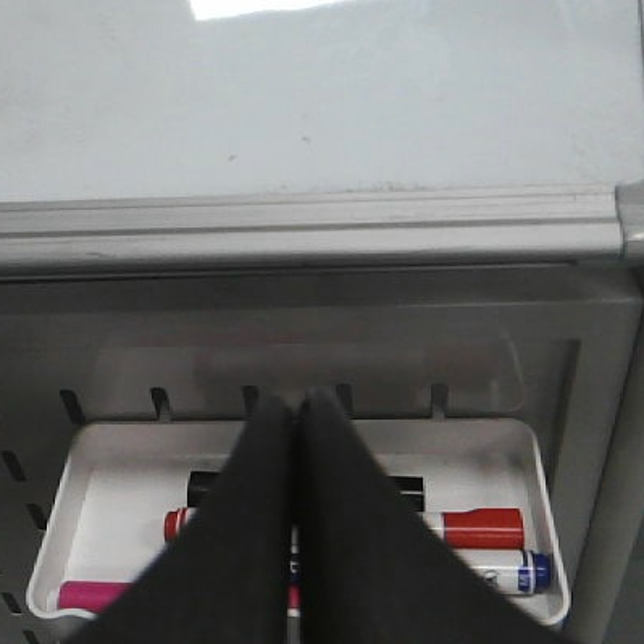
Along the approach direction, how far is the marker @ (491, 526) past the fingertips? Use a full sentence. To be level with the marker @ (491, 526), the gripper must still advance 6.4 inches.
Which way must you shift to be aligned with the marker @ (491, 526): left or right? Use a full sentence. In this image, the marker @ (491, 526) sits on the gripper's right.
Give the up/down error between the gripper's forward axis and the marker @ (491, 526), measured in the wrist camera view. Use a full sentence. The up/down offset of the marker @ (491, 526) from the tool axis, in the gripper's own frame, is 6.0 inches down.
